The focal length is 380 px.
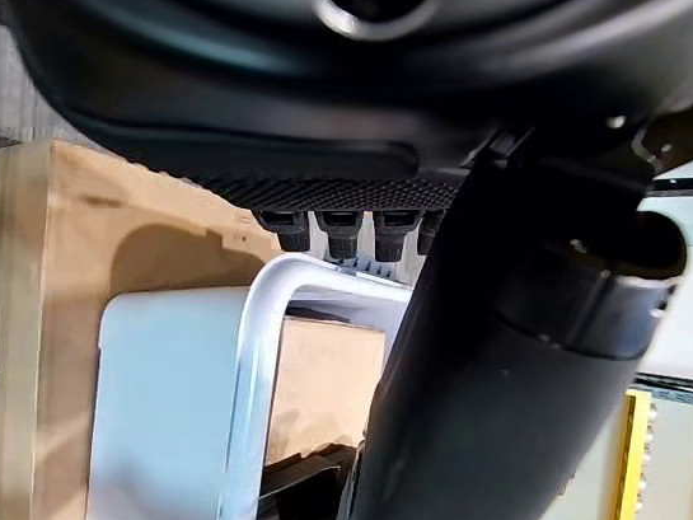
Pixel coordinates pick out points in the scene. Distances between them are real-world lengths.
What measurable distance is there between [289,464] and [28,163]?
442mm

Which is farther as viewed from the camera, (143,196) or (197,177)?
(143,196)

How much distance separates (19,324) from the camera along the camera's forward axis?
45.2 cm

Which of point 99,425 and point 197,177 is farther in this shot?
point 99,425

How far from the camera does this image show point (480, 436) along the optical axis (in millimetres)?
61

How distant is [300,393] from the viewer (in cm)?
44.8

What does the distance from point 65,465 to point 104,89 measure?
1.836 feet

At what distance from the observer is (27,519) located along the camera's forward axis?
43.2cm

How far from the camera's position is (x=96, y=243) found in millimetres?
468

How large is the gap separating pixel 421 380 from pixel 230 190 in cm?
5.9

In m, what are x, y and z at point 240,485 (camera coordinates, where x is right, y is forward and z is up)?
(-0.083, 0.300, -0.178)

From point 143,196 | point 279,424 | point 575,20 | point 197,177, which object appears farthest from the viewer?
point 143,196

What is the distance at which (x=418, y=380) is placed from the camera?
0.06 m

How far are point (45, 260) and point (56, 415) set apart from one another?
0.573ft

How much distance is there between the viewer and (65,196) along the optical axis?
1.456 ft

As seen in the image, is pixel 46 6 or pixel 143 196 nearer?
pixel 46 6

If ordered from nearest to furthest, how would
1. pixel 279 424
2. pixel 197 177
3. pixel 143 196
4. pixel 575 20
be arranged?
1. pixel 575 20
2. pixel 197 177
3. pixel 279 424
4. pixel 143 196

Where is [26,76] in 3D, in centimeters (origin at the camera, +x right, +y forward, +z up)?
(-41.3, 54.1, 23.6)

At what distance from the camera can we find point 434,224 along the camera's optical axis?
0.475ft

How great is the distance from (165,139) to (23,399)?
0.53 m

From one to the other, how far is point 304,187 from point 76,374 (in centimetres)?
49.9

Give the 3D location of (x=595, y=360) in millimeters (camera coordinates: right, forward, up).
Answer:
(35, 51, -14)

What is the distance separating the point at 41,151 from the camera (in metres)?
0.44
